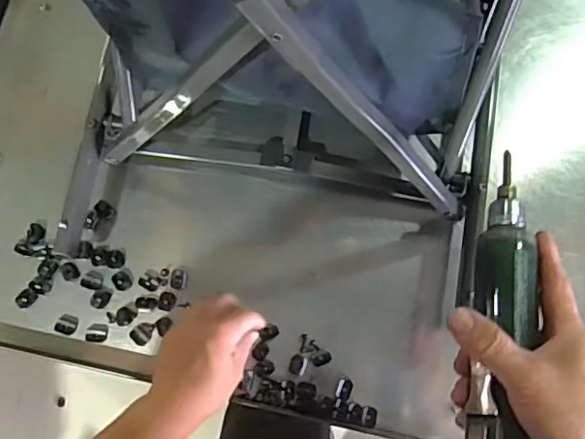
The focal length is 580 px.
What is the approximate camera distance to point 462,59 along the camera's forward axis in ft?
1.580

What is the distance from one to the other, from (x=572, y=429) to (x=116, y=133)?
470mm

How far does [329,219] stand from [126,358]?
25.4 centimetres

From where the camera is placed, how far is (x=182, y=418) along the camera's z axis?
44.5 cm

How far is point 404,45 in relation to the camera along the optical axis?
47.0cm

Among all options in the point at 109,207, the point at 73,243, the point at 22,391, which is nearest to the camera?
the point at 73,243

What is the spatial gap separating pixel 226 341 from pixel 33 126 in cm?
34.7

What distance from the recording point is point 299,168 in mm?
596

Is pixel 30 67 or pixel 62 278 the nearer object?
pixel 62 278

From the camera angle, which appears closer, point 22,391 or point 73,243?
point 73,243

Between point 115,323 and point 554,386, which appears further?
point 115,323

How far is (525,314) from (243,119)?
0.385m

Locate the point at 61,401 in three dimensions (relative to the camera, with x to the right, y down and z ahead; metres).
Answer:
(-0.517, 0.408, 1.280)

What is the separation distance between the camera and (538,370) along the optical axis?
1.020ft

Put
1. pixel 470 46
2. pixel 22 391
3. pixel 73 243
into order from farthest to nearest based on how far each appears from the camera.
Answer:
pixel 22 391 → pixel 73 243 → pixel 470 46

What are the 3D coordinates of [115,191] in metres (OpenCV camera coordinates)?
(-0.190, -0.029, 0.630)

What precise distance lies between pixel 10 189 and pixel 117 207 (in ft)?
0.366

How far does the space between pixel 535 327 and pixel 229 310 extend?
0.253 meters

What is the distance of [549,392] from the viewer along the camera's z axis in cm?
30.3

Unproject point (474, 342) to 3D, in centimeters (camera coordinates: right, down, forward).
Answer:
(10.2, 7.0, 32.3)

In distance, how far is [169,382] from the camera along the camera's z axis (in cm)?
45.9

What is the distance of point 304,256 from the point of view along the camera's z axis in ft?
2.107

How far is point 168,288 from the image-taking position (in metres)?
0.583
